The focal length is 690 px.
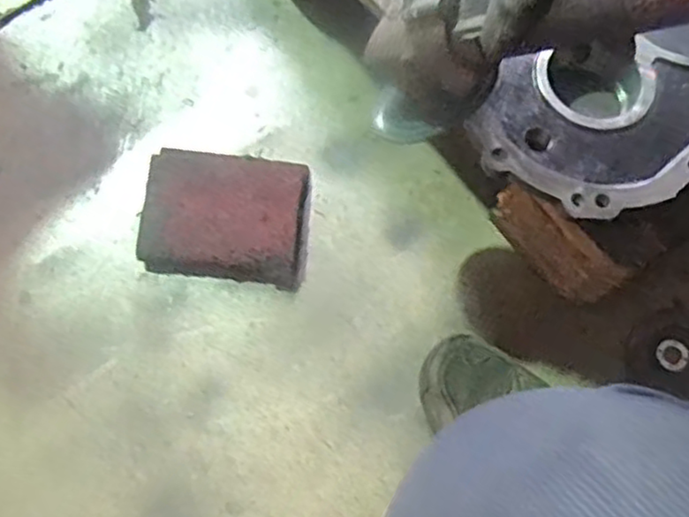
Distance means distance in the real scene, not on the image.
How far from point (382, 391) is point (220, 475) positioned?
16.3cm

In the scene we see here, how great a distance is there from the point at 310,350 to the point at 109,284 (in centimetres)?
20.2

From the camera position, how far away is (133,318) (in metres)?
0.649

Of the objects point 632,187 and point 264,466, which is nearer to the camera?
point 632,187

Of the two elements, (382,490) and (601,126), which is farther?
(382,490)

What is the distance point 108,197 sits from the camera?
67.6cm

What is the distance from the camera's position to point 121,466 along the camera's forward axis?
614mm

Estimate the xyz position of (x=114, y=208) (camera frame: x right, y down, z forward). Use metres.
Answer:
(-0.224, -0.049, 0.673)

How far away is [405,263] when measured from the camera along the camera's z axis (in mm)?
667

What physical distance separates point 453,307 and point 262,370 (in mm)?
188

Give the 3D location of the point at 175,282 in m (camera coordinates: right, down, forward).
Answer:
(-0.161, 0.023, 0.659)

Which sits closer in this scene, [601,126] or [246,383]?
[601,126]

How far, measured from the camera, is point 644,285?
2.143ft

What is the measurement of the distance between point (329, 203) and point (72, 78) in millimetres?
300

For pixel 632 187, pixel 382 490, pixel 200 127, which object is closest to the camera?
pixel 632 187

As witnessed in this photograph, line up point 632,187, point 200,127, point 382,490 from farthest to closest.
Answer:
point 200,127, point 382,490, point 632,187

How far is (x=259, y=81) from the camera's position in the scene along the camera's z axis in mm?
720

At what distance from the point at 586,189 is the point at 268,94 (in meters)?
0.359

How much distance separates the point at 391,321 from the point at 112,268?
0.271 meters

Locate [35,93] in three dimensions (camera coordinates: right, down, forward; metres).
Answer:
(-0.317, -0.170, 0.710)

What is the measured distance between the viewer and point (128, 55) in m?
0.725

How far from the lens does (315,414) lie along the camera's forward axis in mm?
629

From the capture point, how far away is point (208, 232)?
0.646 meters
